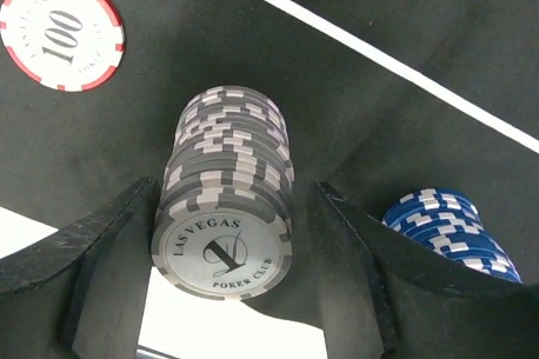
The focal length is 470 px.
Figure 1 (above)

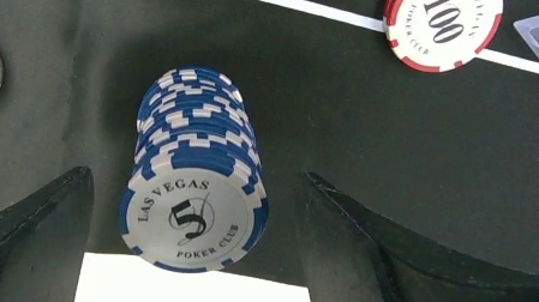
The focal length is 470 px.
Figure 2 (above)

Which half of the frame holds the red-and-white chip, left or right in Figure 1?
Left.
